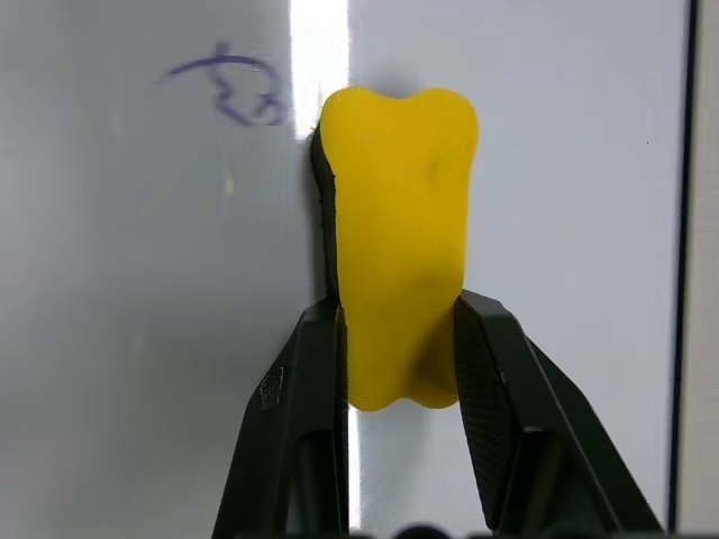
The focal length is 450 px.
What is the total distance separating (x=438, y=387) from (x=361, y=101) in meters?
0.061

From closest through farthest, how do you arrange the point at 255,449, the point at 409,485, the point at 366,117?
the point at 255,449 → the point at 366,117 → the point at 409,485

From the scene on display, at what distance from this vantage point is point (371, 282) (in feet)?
0.287

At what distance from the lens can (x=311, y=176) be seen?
0.337 feet

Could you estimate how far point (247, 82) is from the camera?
0.096 meters

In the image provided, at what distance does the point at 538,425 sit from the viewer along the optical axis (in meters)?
0.062

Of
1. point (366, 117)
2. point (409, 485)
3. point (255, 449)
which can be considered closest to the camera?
point (255, 449)

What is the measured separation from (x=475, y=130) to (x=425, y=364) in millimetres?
49

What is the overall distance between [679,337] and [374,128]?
12.6 cm

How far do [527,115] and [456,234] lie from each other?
0.151 ft

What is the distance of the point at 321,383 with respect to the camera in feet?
0.222

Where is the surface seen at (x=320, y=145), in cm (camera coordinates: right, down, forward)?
(-0.6, -2.3, 8.4)

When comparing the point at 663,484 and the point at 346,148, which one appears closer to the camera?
the point at 346,148

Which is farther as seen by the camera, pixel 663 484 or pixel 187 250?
pixel 663 484

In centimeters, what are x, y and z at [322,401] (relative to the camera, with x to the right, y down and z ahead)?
(-0.4, 1.9, 6.5)

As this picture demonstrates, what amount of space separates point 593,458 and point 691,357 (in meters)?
0.116

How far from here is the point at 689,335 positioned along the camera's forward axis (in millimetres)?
143

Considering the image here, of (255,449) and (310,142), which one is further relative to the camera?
(310,142)

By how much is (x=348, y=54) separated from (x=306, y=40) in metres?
0.010

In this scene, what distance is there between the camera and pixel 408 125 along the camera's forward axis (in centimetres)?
8.5

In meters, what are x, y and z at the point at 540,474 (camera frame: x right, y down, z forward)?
(0.027, 0.030, 0.064)

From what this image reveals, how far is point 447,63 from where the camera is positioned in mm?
107

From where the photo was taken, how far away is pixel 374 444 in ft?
0.369
